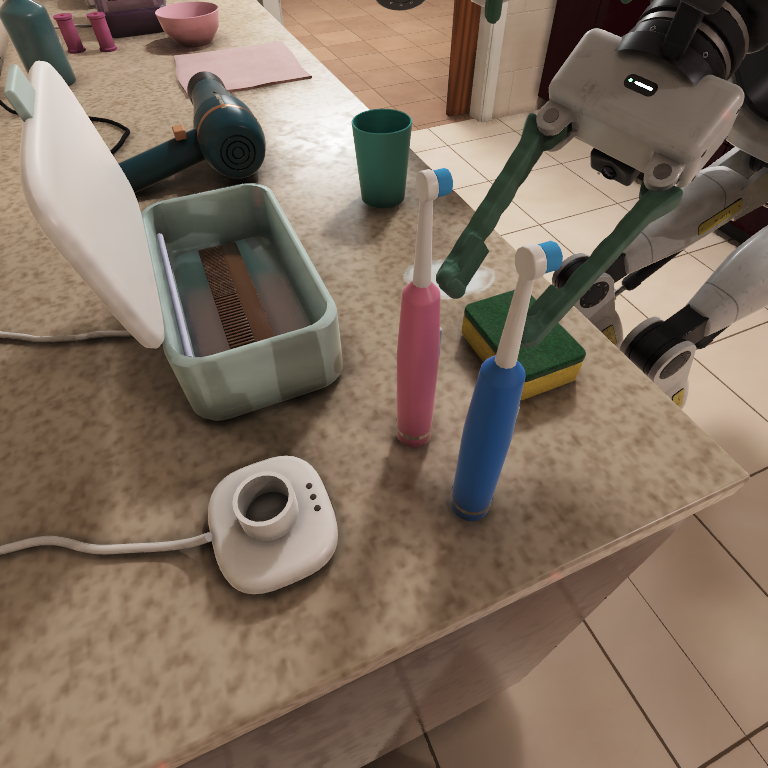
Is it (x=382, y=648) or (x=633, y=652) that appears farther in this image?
(x=633, y=652)

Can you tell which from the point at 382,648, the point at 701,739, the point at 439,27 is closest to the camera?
the point at 382,648

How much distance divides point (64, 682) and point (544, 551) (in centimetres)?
29.7

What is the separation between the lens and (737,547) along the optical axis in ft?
3.796

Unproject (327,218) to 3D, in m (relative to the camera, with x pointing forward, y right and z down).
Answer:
(0.591, -0.067, -0.197)

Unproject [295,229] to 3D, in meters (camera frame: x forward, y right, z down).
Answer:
(0.576, -0.103, -0.180)

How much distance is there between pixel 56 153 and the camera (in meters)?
0.287

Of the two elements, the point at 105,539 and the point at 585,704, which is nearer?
the point at 105,539

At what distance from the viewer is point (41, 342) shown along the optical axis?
458 mm

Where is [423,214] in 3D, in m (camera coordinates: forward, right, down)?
(0.241, 0.019, -0.082)

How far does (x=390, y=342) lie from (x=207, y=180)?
388 millimetres

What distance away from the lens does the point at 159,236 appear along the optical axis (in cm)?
47.7

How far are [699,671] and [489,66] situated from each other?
264.0cm

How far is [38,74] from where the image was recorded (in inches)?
13.28

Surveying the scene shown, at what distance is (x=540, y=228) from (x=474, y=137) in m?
0.867

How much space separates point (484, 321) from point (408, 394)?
0.130m

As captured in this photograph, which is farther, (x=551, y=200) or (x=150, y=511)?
(x=551, y=200)

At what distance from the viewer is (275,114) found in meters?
0.790

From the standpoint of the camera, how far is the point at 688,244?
100.3cm

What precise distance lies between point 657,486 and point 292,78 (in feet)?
2.896

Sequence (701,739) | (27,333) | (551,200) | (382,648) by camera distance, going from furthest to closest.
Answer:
(551,200), (701,739), (27,333), (382,648)

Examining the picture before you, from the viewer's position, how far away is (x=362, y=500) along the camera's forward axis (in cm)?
35.2

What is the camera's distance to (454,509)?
340mm
